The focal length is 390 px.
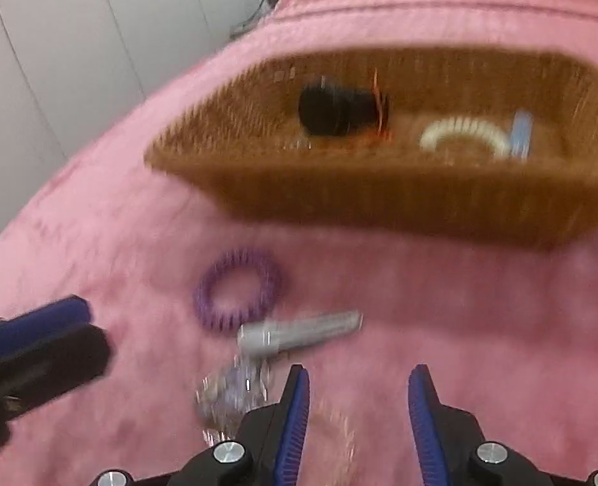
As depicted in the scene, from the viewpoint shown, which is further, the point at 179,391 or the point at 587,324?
the point at 179,391

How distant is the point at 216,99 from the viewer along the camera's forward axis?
0.932 ft

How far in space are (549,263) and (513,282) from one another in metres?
0.025

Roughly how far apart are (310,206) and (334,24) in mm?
644

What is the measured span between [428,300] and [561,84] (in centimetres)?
20.8

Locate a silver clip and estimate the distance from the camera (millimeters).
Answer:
(299, 333), 171 millimeters

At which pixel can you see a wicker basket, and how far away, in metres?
[427, 202], 0.176 metres

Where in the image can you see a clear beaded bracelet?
(328,457)

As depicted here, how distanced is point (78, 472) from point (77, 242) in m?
0.214

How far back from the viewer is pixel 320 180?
7.44 inches

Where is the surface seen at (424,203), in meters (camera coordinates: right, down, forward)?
(0.058, -0.019, 0.177)

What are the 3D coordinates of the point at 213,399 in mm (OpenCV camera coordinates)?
(-40, 68, 164)

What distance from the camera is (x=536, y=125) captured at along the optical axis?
24.7 cm

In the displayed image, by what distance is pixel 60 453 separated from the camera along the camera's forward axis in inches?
6.33

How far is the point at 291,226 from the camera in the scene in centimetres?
23.7

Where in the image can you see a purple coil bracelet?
(239, 291)

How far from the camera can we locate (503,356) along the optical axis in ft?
0.459

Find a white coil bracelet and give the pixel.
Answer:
[467, 129]

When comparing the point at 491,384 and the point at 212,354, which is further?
the point at 212,354

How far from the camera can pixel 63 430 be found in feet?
0.563

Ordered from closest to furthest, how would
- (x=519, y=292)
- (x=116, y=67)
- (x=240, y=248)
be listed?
(x=519, y=292), (x=240, y=248), (x=116, y=67)

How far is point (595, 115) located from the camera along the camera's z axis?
0.608 feet
